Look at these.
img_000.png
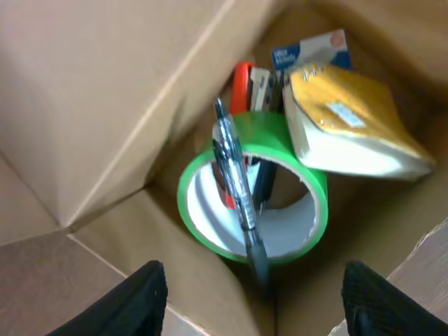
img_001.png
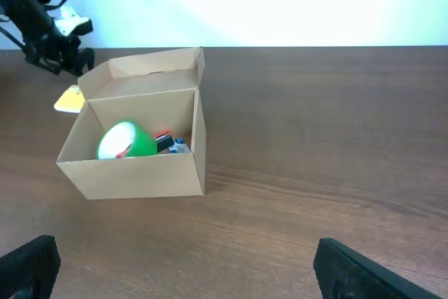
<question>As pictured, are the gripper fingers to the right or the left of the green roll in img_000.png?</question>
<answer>Left.</answer>
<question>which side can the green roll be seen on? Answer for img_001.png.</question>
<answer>Left.</answer>
